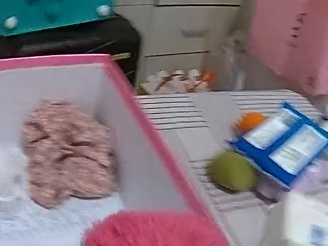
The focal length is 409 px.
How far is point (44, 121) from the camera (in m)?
0.383
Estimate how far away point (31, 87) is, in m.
0.376
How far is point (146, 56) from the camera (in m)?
1.315
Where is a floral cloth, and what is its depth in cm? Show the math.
Position in the image: (68, 154)
Edges: (26, 157), (112, 145)
Size in the image = √((112 − 26)² + (157 − 145)²) = 87 px
True size ≈ 8.6 cm
Distance = focal length × true size / size in the image = 409 × 8.6 / 87 = 40.4 cm
